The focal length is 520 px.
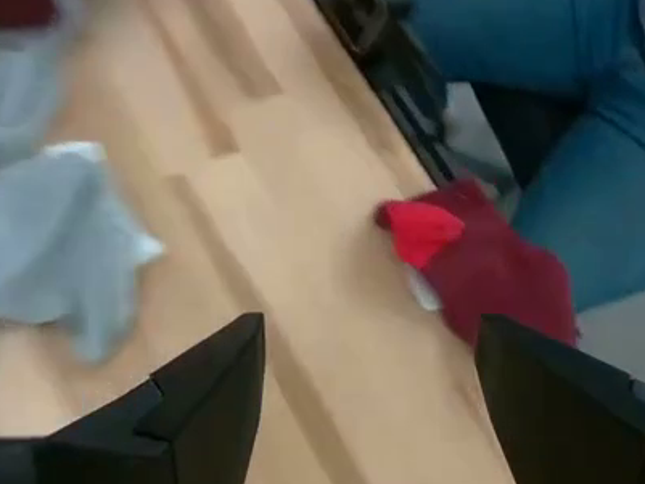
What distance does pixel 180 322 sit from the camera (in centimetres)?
25.6

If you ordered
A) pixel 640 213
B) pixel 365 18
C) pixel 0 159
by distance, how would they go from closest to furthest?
pixel 0 159, pixel 365 18, pixel 640 213

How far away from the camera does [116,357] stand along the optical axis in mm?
243

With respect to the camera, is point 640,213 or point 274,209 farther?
point 640,213

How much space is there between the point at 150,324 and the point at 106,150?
0.098m

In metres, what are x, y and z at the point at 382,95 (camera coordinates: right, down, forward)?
(0.038, -0.093, 0.333)

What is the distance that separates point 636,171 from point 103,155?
61.4 centimetres

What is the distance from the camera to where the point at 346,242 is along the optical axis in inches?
11.56

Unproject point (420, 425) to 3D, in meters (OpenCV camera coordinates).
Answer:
(0.050, 0.094, 0.267)

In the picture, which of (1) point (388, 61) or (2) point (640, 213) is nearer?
(1) point (388, 61)

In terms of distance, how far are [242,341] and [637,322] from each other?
131.4cm

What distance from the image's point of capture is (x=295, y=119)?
0.313m

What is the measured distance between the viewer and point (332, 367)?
0.267m

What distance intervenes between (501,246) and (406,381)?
0.314 ft

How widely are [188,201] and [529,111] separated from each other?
0.646 metres

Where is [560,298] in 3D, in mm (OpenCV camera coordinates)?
(130, 31, 285)

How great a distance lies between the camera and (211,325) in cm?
25.9

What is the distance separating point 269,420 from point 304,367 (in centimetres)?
3.1

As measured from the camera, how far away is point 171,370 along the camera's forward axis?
3.04 inches

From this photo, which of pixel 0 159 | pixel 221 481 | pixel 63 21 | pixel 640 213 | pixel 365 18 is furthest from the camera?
pixel 640 213

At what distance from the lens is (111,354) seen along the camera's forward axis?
24.3 centimetres

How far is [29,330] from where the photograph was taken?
23.8cm

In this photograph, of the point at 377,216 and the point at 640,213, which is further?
the point at 640,213
